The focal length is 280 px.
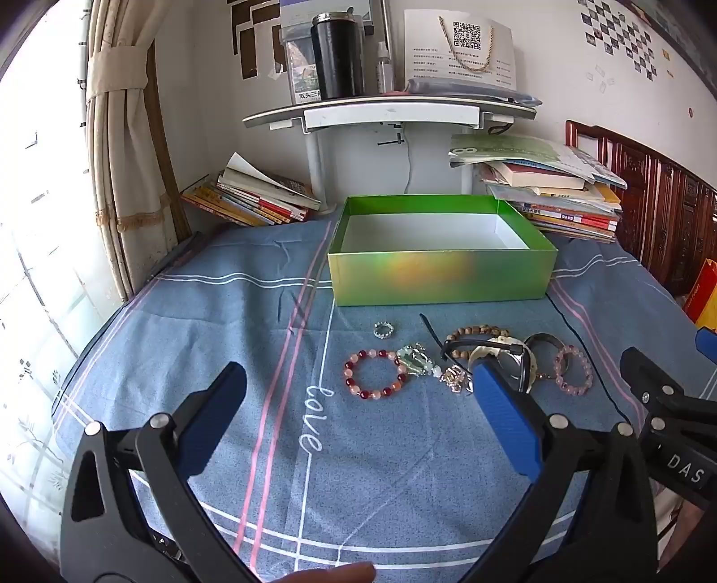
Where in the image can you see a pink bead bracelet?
(574, 370)

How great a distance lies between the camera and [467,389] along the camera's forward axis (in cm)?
22.2

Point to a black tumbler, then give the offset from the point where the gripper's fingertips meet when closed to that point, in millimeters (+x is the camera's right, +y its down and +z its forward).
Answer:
[336,54], offset (-32, -380, 176)

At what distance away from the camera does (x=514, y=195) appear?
0.41m

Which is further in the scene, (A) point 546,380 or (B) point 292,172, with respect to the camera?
(B) point 292,172

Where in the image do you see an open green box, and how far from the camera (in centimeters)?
(442, 275), 29.6 centimeters

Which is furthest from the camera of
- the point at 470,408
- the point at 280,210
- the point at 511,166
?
the point at 280,210

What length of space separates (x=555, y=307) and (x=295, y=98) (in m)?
0.55

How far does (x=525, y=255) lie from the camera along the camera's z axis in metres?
0.27

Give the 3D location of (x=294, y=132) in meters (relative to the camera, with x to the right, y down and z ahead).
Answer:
(-0.155, -0.371, 0.590)

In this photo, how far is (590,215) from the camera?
389 mm

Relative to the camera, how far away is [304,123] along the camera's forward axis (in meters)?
0.34

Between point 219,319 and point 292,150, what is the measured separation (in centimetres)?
47.7

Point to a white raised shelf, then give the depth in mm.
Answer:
(390, 112), 318 mm

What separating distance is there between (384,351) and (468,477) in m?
0.15

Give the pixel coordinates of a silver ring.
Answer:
(383, 330)

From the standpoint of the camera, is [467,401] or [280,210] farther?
[280,210]

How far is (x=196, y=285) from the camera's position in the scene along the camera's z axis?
0.41 m

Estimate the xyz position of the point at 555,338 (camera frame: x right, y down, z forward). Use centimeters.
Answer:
(21.6, 5.9, 24.1)

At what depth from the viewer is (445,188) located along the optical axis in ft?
2.14

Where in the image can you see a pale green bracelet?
(415, 359)

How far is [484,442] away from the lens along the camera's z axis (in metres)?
0.18

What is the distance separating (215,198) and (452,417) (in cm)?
60.5
